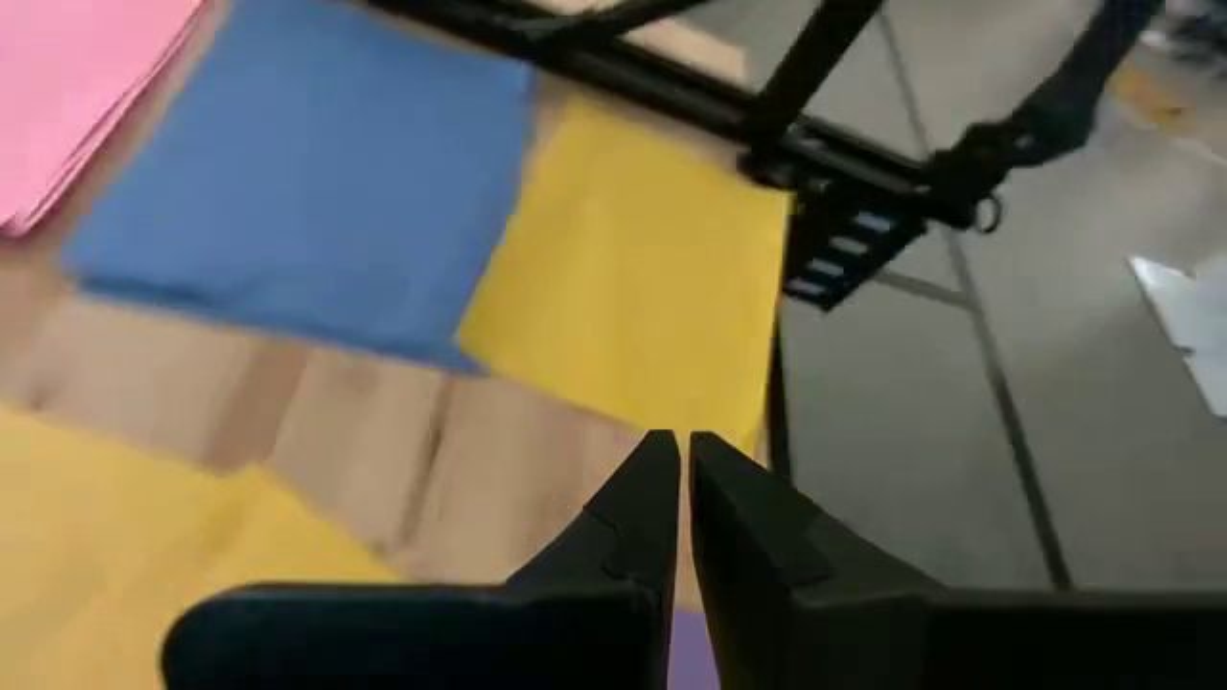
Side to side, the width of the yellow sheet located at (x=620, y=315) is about 23.0 cm.
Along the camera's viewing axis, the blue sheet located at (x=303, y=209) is 42.0 cm out.
